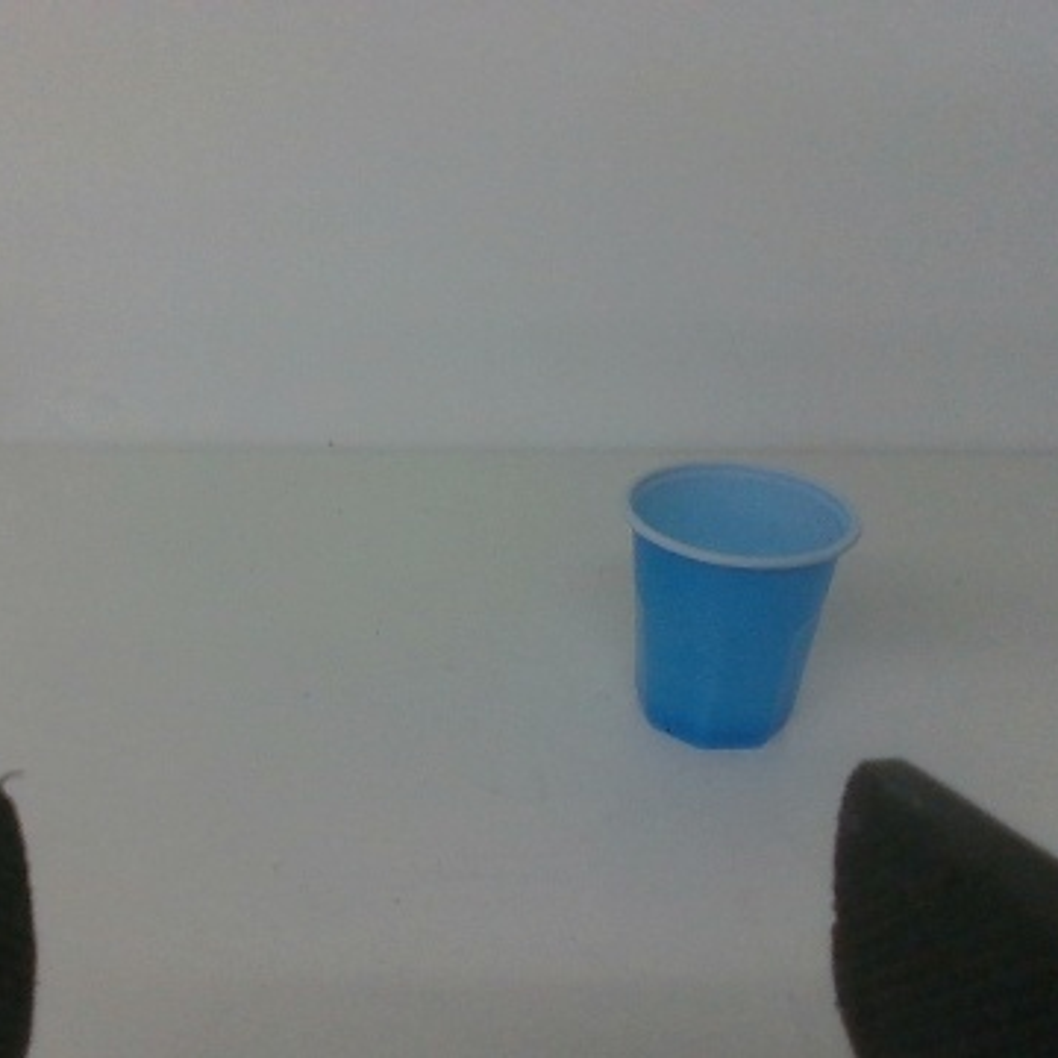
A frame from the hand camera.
How far should the jaws open to grab the cup @ (x=739, y=601)? Roughly is fine.
Answer:
approximately 6 cm
i need the depth for the cup @ (x=739, y=601)
Roughly is fine.
Answer:
approximately 40 cm
Along whichever side is longest, how long is the cup @ (x=739, y=601)? Roughly is fine.
Answer:
approximately 9 cm
